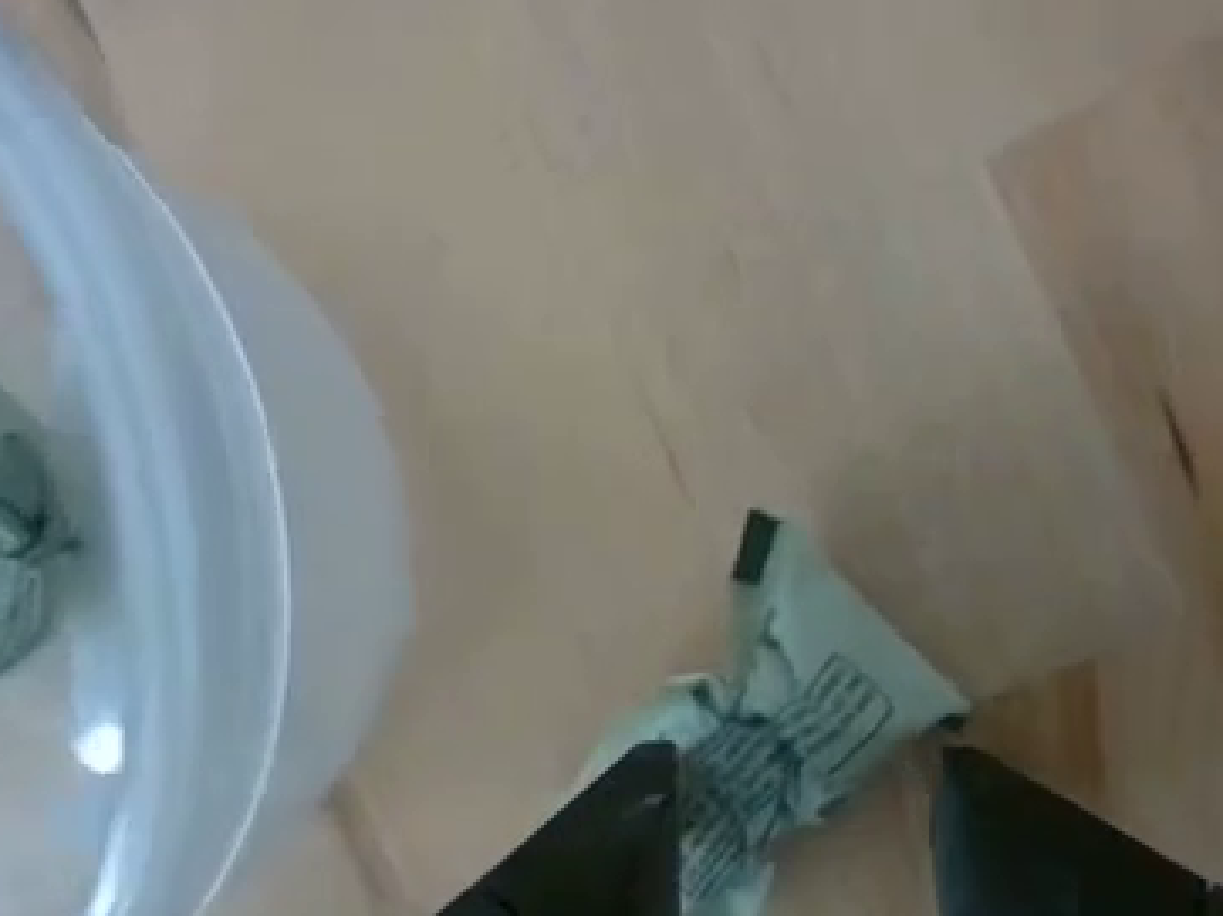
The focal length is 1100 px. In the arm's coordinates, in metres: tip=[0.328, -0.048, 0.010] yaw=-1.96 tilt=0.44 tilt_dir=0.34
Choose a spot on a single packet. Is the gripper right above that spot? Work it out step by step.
Single packet: pixel (771, 735)
Where the gripper would land: (811, 790)
Offset right in the picture ≈ -0.004 m
Offset up in the picture ≈ 0.005 m
Picture right, in the arm's axes = (cos(yaw), sin(yaw)) = (cos(-1.96), sin(-1.96)) = (-0.379, -0.925)
Picture up, in the arm's axes = (-sin(yaw), cos(yaw)) = (0.925, -0.379)
Move = offset right × picture right + offset up × picture up = -0.004 × (-0.379, -0.925) + 0.005 × (0.925, -0.379) = (0.006, 0.002) m
Goal = tip + move = (0.328, -0.048) + (0.006, 0.002) = (0.334, -0.046) m
Distance to move = √(0.006² + 0.002²) = 0.006 m
Lined up (within 0.02 m)? 0.006 < 0.02, so yes
